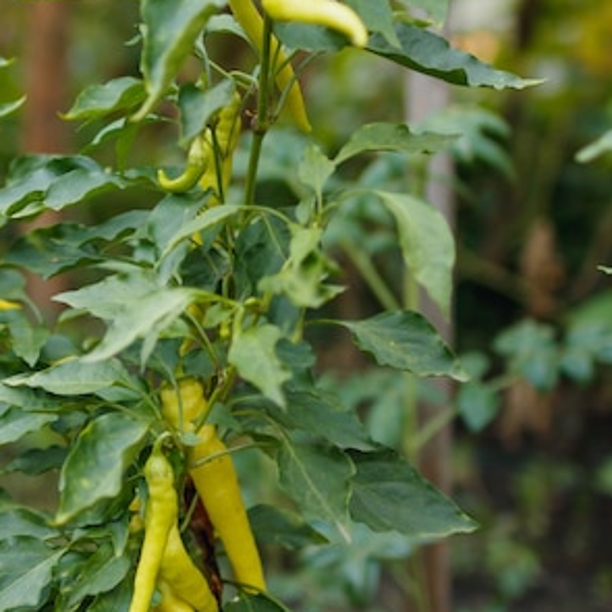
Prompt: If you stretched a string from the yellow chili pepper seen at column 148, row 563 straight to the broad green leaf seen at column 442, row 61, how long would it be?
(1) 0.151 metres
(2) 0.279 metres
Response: (2) 0.279 metres

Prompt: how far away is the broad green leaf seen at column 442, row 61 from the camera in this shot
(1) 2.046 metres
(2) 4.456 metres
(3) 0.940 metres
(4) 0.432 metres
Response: (3) 0.940 metres

